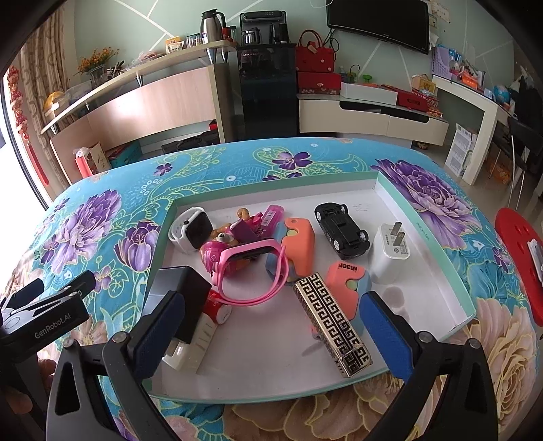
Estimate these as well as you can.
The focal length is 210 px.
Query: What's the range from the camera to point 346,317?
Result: 12.7 cm
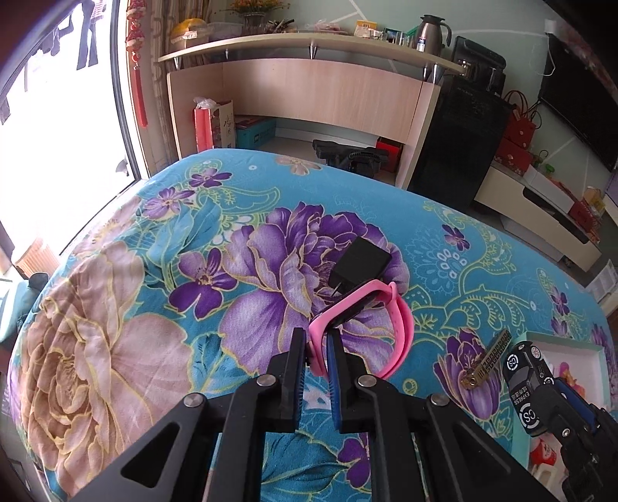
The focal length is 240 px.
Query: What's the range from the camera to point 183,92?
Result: 84.5 cm
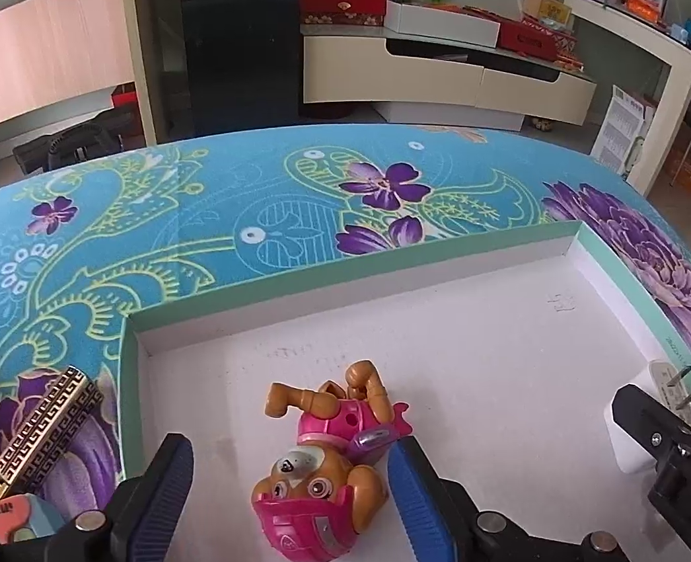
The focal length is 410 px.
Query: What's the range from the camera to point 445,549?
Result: 6.5 cm
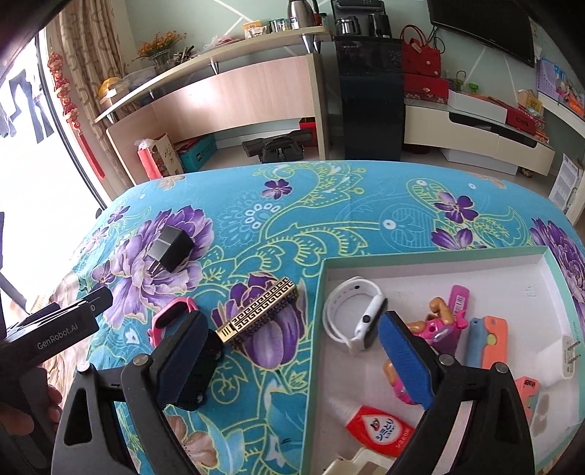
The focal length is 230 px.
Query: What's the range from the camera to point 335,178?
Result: 29.4 cm
